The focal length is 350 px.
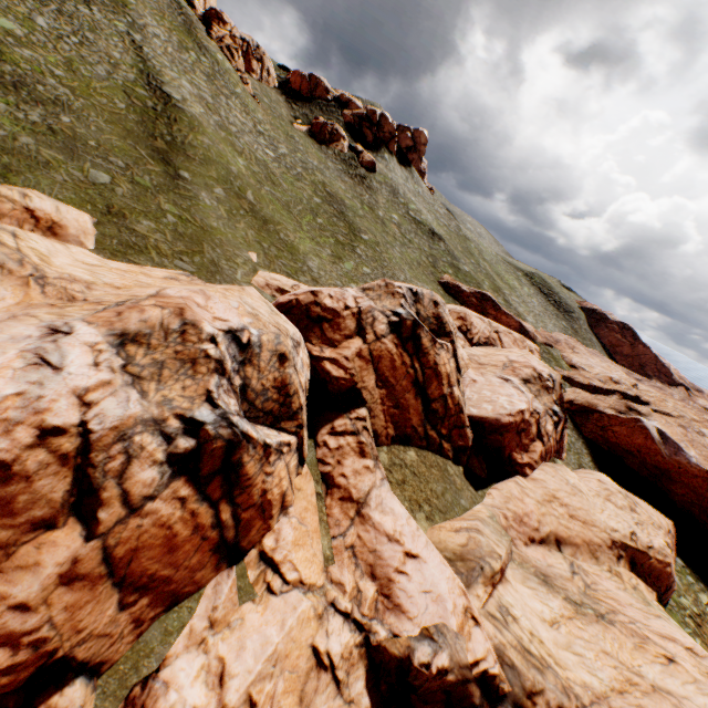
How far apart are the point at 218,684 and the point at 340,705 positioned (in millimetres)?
4805

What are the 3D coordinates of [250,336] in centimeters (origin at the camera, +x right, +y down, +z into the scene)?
(-410, -68, 1403)

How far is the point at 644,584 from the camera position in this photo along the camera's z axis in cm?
2478

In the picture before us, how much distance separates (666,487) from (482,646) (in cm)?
4010

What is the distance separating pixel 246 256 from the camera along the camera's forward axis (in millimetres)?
27078

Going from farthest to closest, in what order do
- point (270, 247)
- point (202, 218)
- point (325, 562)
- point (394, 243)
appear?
point (394, 243) > point (270, 247) > point (202, 218) > point (325, 562)

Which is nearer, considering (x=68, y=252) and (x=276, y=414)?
(x=276, y=414)

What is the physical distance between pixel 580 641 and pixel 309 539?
48.1ft

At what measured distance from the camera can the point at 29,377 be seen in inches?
347

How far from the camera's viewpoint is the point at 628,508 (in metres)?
29.7

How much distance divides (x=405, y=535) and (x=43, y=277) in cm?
1926

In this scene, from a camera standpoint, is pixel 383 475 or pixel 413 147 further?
pixel 413 147

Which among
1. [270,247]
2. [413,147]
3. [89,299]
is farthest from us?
[413,147]

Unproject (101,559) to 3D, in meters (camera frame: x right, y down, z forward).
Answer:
(-6.61, 5.36, 9.25)

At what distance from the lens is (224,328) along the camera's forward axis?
530 inches

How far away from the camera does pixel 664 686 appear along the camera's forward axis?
52.7 ft

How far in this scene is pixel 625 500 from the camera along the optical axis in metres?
30.3

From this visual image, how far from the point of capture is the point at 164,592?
11375mm

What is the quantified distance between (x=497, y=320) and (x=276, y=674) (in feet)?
154

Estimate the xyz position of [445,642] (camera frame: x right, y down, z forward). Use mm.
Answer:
(3569, 11270, 13844)

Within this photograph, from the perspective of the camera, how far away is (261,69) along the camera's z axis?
5588 centimetres

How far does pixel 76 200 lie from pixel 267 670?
82.5 ft

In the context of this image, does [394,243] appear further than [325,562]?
Yes
